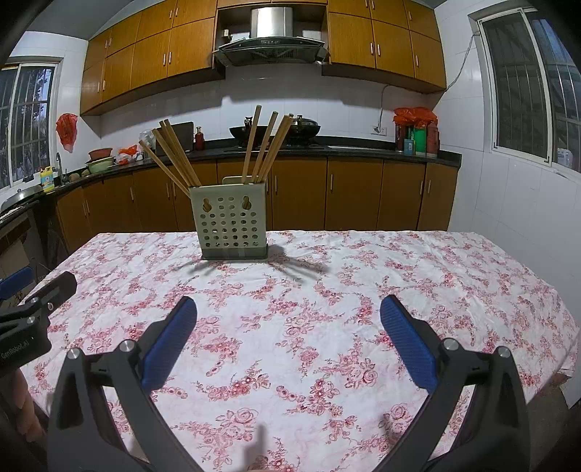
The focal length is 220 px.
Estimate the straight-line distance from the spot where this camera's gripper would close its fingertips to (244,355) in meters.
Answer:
0.138

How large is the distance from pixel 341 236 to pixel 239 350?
35.2 cm

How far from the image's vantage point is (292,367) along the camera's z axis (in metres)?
0.205

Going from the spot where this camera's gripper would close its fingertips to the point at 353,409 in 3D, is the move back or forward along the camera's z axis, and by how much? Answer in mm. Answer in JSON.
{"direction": "forward", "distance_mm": 26}

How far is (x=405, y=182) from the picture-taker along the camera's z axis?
1.467 meters

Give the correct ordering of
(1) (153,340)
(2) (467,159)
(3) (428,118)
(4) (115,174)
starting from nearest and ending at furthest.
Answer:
(1) (153,340)
(2) (467,159)
(4) (115,174)
(3) (428,118)

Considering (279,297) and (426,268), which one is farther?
(426,268)

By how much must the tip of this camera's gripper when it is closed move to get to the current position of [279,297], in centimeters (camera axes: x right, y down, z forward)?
(-1.5, 5.0, 18.2)

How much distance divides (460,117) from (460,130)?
4.51 inches

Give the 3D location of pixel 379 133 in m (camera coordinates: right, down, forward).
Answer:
(0.853, -0.980, 1.822)

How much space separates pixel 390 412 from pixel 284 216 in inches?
57.71

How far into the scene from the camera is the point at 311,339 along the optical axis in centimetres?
24.0

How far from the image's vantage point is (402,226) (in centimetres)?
161.3

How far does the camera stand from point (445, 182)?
145.3 centimetres

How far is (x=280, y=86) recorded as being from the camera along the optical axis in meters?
1.655

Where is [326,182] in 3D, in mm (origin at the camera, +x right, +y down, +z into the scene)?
(259, -372, 1472)

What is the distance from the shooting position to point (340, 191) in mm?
1503

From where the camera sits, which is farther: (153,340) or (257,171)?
(257,171)

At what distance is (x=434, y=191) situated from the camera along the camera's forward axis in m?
1.486

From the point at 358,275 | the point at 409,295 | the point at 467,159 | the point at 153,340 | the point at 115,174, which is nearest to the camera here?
the point at 153,340

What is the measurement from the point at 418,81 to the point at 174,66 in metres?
2.041

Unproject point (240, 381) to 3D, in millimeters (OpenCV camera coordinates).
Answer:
(-49, 145, 186)

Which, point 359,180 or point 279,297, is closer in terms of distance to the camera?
point 279,297

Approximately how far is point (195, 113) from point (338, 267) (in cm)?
203.4

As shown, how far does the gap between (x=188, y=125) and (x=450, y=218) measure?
2.513 meters

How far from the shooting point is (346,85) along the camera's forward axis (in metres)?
1.647

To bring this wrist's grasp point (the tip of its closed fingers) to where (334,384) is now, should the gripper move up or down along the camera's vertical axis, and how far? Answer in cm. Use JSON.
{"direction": "down", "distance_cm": 11.0}
